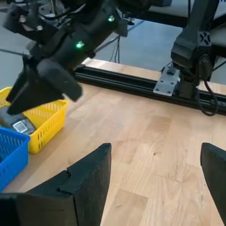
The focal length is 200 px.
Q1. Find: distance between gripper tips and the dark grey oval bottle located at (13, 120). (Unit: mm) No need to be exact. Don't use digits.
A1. Three hundred forty-nine millimetres

